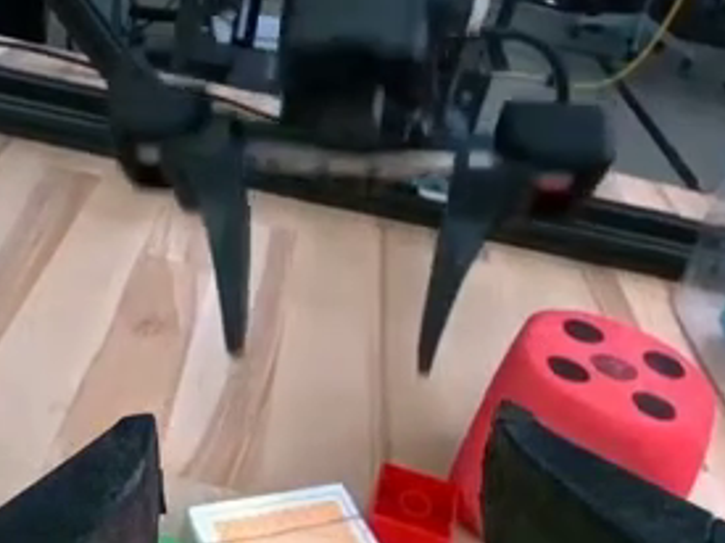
depth to point column 415, row 301: 51 cm
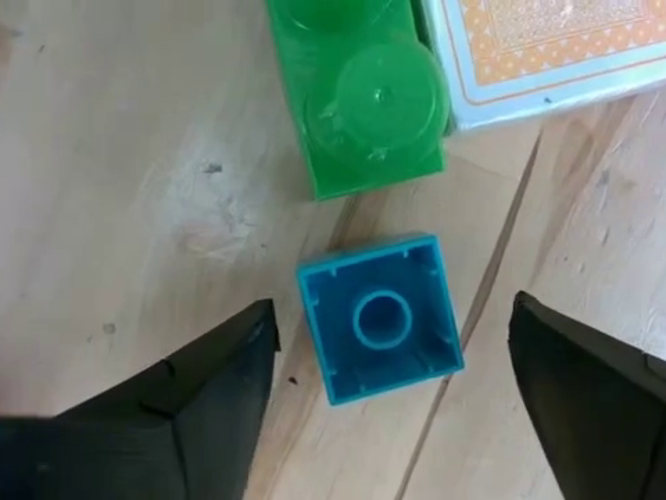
depth to point column 194, row 472: 7 cm
